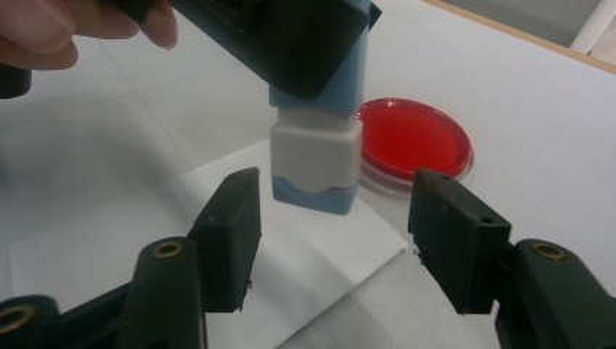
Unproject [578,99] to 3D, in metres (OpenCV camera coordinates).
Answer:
(0.233, -0.064, 0.269)

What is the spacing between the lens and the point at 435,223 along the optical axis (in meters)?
0.082

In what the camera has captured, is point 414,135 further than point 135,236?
Yes

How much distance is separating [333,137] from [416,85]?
8.49 inches

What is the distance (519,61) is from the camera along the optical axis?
0.315 m

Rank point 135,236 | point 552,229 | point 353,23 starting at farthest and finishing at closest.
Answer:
1. point 552,229
2. point 135,236
3. point 353,23

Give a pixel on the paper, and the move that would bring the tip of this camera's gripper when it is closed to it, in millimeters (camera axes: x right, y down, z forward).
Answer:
(298,261), offset (-13, 33, 31)

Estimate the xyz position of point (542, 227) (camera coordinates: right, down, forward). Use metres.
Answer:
(0.127, 0.029, 0.169)

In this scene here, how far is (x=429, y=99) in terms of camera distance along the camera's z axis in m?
0.252

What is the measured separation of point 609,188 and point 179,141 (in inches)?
10.56

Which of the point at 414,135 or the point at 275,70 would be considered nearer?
the point at 275,70

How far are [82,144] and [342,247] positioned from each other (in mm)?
163

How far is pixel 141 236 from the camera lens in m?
0.147

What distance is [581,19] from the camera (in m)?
1.301

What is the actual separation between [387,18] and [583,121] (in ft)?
0.743

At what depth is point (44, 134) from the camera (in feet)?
0.622

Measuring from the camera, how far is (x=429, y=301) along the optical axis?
5.34 inches

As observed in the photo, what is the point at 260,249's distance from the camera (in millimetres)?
146
